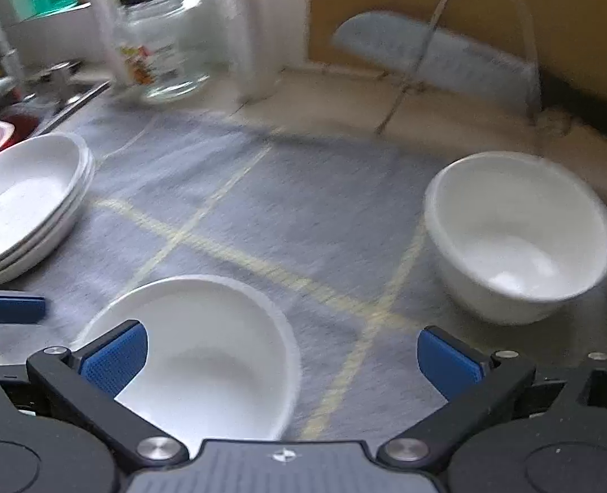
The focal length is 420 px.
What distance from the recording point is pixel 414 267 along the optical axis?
261 millimetres

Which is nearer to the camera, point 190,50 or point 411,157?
point 411,157

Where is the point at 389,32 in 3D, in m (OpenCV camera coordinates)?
(0.073, -0.174, 0.309)

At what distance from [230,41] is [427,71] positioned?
0.687ft

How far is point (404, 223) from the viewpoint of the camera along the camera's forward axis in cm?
28.9

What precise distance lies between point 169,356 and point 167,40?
347 mm

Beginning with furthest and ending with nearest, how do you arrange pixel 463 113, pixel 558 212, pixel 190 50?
pixel 190 50, pixel 463 113, pixel 558 212

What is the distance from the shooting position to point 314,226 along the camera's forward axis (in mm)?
295

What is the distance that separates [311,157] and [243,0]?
178mm

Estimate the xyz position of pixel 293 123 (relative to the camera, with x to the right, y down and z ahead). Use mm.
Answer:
(-9, -118, 393)

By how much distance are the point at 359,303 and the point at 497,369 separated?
164 millimetres

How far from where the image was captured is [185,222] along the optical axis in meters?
0.310

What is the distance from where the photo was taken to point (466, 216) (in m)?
0.256

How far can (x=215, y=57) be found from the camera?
1.607ft

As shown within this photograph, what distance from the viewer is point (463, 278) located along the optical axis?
0.654 feet

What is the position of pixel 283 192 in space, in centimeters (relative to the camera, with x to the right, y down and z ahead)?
(-1.6, -4.2, 32.3)

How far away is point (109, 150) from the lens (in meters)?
0.396

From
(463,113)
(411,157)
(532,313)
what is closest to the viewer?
(532,313)

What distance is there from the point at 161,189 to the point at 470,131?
280 millimetres

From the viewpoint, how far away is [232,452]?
0.173 feet

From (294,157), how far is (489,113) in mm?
201

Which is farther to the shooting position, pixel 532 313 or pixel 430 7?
pixel 430 7

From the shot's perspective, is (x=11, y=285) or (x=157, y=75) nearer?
(x=11, y=285)
